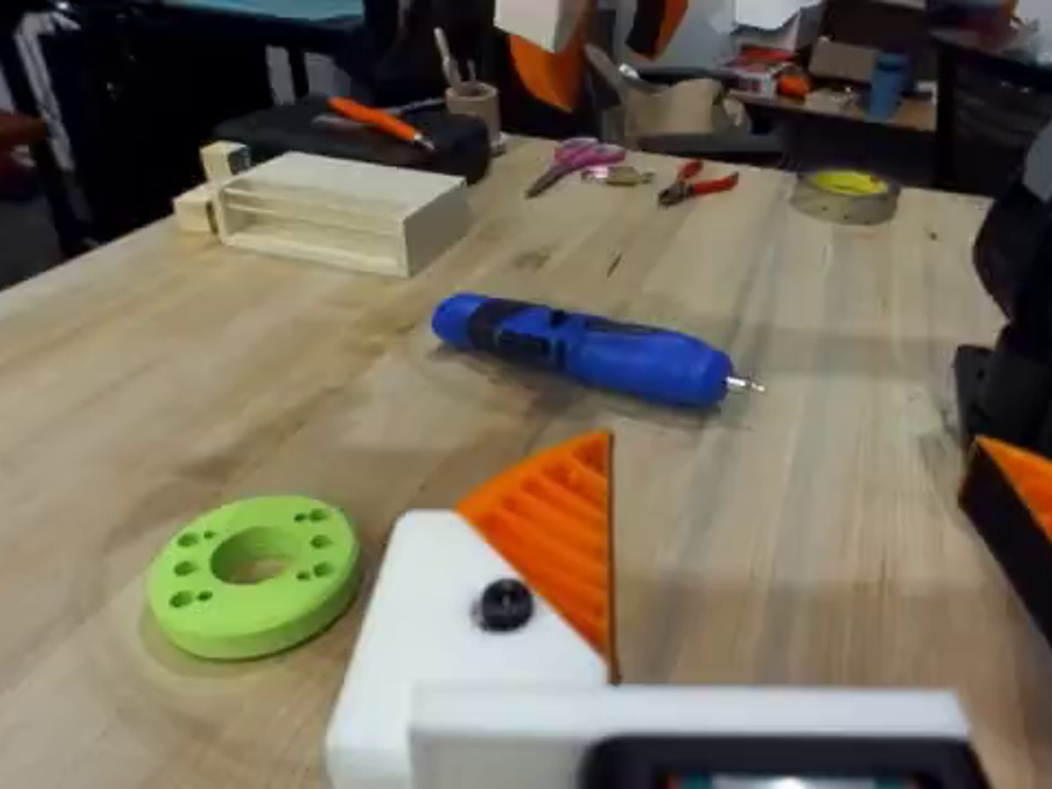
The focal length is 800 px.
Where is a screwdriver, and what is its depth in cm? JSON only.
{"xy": [647, 362], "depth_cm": 48.6}
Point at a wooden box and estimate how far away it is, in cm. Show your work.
Location: (356, 215)
Endpoints: (218, 194), (465, 233)
Span in pixels = √((465 - 218)² + (233 - 194)²) = 250 px
True span ≈ 20.9 cm
Distance = focal length · true span / span in pixels = 800 · 20.9 / 250 = 66.9 cm
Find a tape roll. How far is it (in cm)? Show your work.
Location: (838, 196)
Endpoints: (796, 188), (897, 205)
Span in pixels = √((897 - 796)² + (205 - 188)²) = 102 px
True span ≈ 10.3 cm
Distance = focal length · true span / span in pixels = 800 · 10.3 / 102 = 80.8 cm
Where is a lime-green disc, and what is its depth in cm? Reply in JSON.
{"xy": [253, 570], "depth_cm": 37.4}
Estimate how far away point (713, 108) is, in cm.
153.0
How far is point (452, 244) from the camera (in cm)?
71.2
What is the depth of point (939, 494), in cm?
44.6
